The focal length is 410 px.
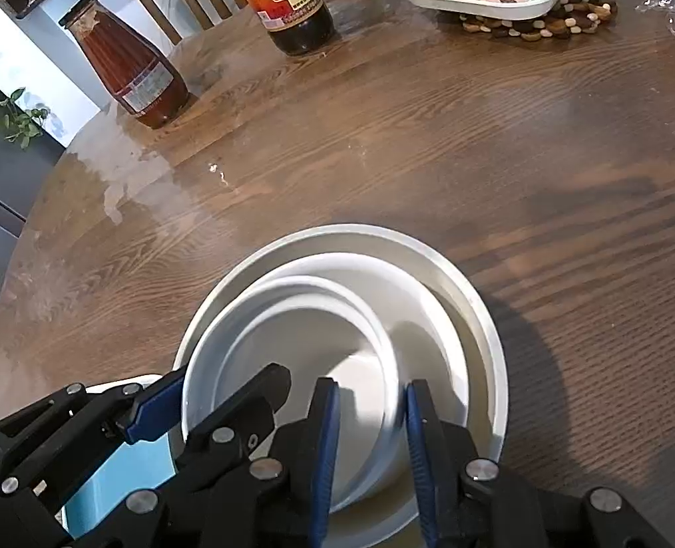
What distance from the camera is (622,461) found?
12.8 cm

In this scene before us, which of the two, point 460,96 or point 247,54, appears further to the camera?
point 247,54

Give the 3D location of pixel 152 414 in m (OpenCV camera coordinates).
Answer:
(-0.067, 0.049, 0.130)

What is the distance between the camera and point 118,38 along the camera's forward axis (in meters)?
0.330

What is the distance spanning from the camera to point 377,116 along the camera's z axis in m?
0.276

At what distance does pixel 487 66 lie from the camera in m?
0.259

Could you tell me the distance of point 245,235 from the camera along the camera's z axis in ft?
0.897

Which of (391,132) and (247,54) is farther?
(247,54)

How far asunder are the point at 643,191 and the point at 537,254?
0.076 metres

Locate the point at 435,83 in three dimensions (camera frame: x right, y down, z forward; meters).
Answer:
(0.069, -0.140, 0.270)

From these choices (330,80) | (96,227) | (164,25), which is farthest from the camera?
(164,25)

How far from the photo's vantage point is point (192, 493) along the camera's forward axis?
0.075m

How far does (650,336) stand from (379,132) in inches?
8.21

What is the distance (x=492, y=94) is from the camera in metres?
0.245

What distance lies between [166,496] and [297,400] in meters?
0.090

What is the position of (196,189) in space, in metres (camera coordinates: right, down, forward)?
(-0.120, -0.071, 0.326)

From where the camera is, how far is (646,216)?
0.168m

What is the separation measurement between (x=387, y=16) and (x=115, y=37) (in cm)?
28.0

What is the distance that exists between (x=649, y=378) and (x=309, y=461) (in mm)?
154

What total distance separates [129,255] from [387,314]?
0.903ft

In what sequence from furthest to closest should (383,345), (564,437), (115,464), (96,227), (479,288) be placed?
(96,227) > (115,464) > (479,288) > (564,437) > (383,345)

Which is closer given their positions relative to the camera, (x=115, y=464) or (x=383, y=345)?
(x=383, y=345)

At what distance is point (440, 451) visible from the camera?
3.34 inches
